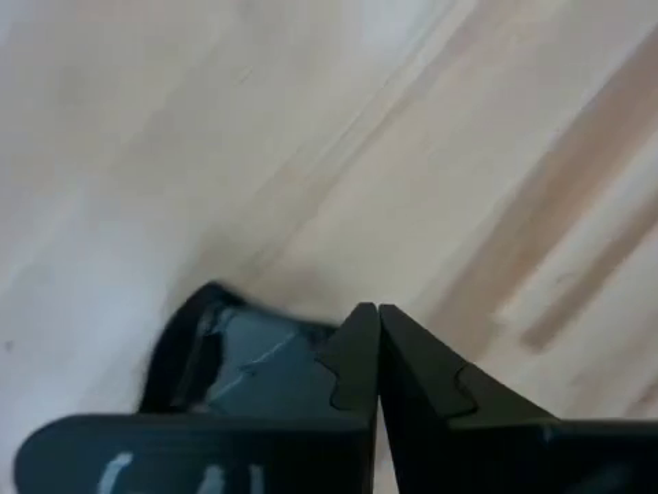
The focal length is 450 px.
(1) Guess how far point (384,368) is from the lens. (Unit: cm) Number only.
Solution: 8.8
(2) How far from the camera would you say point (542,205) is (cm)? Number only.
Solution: 21.1
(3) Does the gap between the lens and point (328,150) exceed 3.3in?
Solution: Yes
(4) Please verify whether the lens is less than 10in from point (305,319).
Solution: Yes
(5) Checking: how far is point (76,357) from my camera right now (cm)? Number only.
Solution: 17.3
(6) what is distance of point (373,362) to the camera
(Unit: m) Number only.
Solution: 0.073
